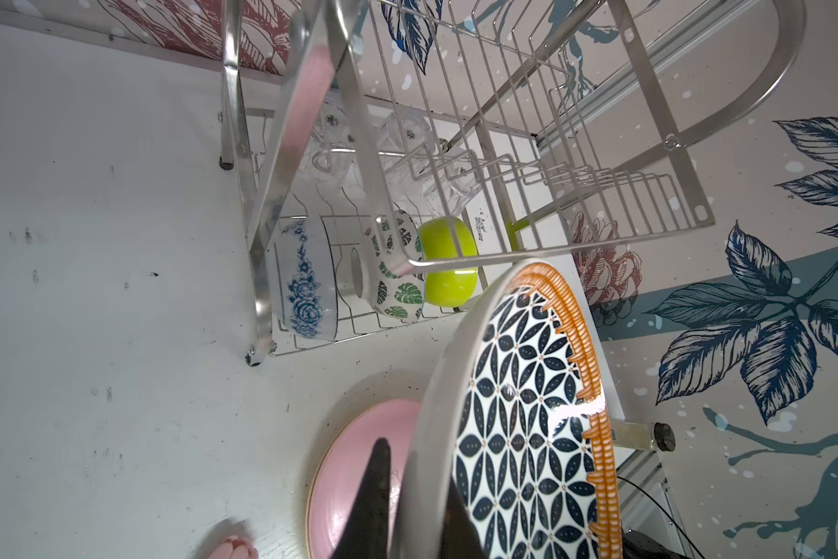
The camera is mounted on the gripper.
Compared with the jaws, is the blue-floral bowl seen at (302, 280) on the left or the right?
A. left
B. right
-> A
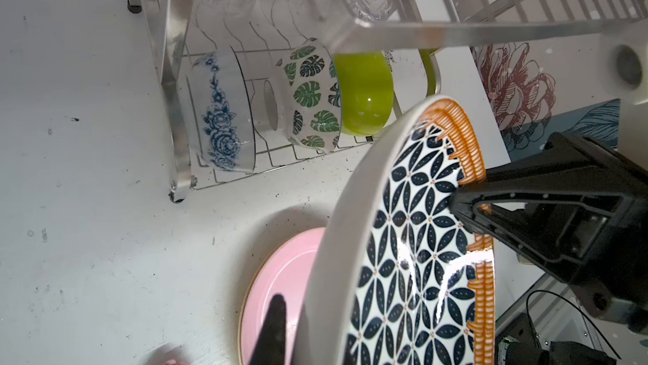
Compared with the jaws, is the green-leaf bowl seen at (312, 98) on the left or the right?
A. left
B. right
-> B
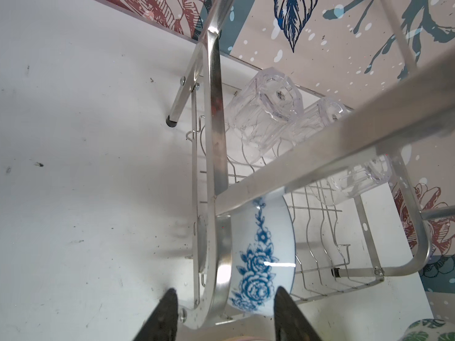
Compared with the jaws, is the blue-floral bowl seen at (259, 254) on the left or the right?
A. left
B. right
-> B
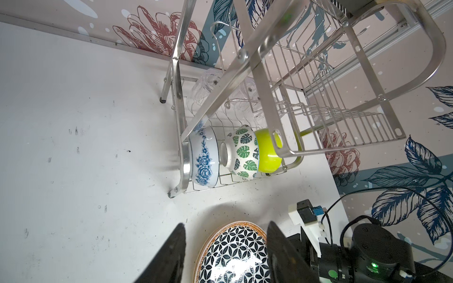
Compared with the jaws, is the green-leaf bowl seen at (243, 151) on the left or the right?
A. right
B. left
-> A
